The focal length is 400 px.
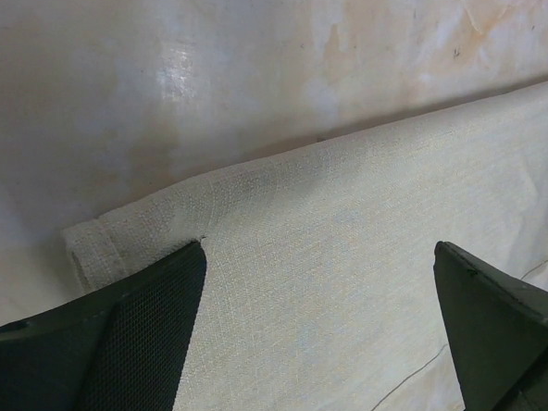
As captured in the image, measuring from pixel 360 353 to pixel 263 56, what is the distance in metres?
0.209

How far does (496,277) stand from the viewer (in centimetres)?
10.1

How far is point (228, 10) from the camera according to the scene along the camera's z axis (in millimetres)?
128

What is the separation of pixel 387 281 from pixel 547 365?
18.6cm

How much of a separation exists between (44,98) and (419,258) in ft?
0.767

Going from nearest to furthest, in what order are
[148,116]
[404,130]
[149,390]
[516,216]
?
[149,390]
[148,116]
[404,130]
[516,216]

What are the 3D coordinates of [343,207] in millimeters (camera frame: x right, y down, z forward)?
(35, 1, 197)

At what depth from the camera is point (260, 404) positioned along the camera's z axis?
0.727ft

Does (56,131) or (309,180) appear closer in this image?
(56,131)

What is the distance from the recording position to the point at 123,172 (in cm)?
13.0

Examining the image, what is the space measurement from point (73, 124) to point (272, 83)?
0.220ft

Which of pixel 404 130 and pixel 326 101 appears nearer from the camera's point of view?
pixel 326 101

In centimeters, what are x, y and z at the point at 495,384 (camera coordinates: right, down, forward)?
(5.4, 4.4, 9.2)

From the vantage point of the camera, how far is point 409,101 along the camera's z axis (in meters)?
0.197

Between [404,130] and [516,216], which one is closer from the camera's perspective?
[404,130]

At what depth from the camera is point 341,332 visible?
244 millimetres

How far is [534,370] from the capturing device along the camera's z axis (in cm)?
7.5

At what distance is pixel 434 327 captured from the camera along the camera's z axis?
33.3cm

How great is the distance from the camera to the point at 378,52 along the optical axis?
172mm

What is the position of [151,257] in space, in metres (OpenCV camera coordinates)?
(-0.041, 0.018, 0.140)

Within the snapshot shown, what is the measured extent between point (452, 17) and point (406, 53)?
1.45 inches

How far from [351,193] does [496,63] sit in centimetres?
13.5

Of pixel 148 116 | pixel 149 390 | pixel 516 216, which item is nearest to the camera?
pixel 149 390
